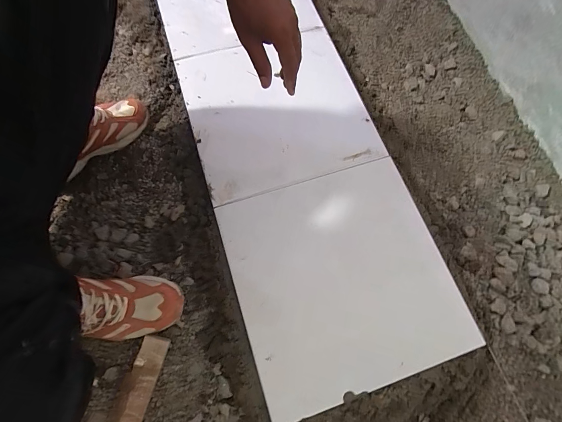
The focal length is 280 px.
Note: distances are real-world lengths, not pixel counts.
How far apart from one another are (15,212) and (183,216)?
304 millimetres

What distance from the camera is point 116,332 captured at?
0.495 metres

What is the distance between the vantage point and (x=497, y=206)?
654mm

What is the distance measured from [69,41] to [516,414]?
0.919 m

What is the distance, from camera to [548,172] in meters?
0.683

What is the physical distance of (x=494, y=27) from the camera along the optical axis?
2.432 ft

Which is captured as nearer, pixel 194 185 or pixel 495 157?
pixel 194 185

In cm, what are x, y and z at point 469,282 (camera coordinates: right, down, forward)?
(40.1, 15.2, 59.3)

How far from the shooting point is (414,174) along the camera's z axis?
2.184 feet

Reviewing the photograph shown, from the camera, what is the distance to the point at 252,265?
53.9 centimetres

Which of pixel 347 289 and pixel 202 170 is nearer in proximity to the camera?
pixel 347 289

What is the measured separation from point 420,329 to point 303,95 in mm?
552

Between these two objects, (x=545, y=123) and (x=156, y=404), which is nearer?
(x=156, y=404)

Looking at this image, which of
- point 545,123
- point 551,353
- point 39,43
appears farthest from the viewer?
point 545,123

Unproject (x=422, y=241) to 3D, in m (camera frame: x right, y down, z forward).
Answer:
(0.278, 0.060, 0.548)

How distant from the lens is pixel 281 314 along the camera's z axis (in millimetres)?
517

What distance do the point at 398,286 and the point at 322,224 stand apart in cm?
18.5

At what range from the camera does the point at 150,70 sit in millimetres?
732

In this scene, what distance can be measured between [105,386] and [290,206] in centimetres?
47.9

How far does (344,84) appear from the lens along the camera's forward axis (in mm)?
683

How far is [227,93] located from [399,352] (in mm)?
652

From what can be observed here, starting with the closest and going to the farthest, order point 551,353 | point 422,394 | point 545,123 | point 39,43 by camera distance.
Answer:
point 39,43, point 422,394, point 551,353, point 545,123

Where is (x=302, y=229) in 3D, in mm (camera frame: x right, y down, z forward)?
(44, 38, 570)
